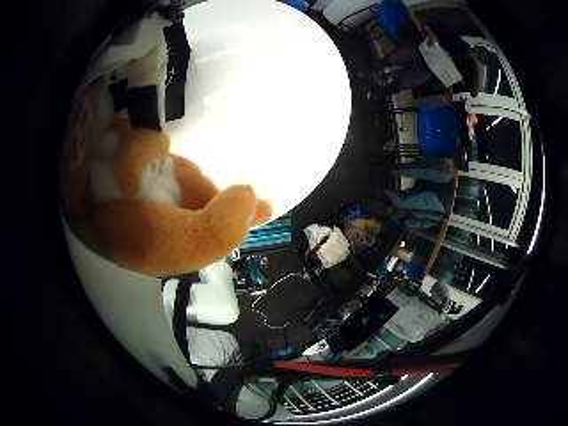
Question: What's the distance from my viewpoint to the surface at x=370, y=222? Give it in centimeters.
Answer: 107.3 cm

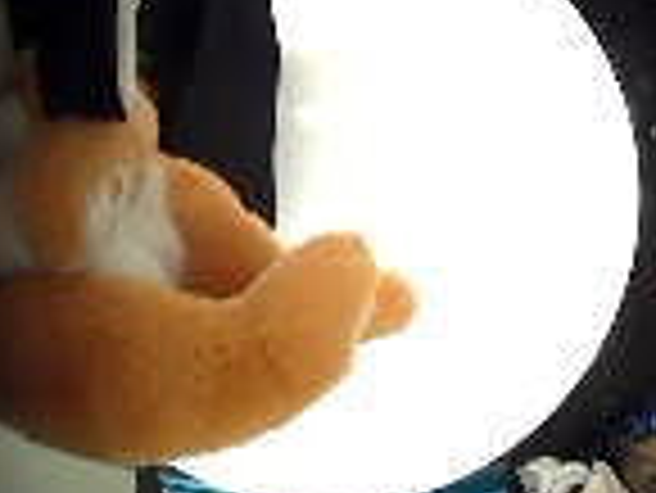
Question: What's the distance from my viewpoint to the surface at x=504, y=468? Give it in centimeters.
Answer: 49.1 cm

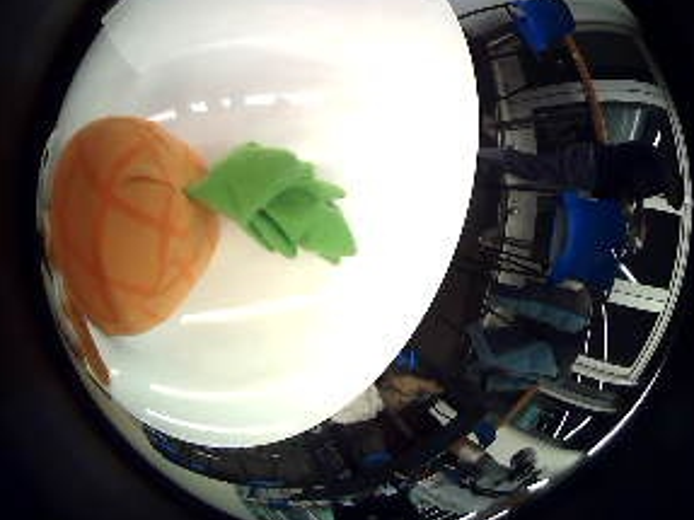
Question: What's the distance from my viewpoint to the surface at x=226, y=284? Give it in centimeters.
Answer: 10.2 cm

